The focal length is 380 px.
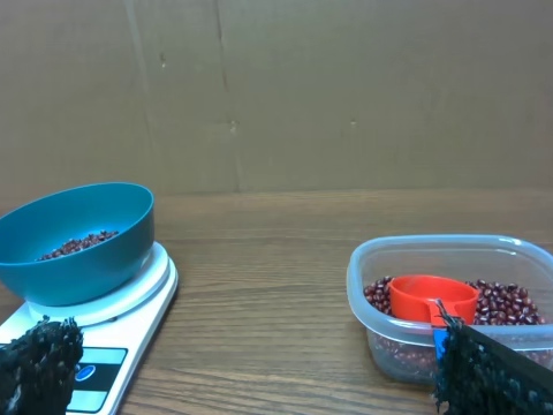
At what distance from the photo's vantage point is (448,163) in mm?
579

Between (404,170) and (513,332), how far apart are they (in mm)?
389

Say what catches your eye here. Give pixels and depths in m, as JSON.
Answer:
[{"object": "scale", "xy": [146, 293], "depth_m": 0.359}, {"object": "bowl", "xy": [66, 235], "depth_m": 0.435}, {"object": "tub", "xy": [544, 311], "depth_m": 0.293}]

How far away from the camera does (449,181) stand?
0.590m

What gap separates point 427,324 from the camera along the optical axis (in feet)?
0.799

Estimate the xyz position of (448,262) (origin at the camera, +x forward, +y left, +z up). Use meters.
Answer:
(0.335, -0.152, -0.048)

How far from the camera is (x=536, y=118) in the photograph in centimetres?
53.4

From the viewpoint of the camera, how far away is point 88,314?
1.091 feet

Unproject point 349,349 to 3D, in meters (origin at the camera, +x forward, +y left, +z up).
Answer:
(0.322, -0.063, -0.122)

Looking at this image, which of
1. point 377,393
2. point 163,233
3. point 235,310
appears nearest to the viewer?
point 377,393

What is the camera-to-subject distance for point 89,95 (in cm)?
61.1

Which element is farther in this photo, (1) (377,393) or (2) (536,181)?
(2) (536,181)

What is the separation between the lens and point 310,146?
599 millimetres

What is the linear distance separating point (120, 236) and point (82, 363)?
109mm

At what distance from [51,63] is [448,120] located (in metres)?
0.633

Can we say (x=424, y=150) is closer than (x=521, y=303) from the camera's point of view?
No

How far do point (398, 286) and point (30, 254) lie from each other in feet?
1.251

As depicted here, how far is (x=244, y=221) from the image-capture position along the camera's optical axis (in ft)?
1.797
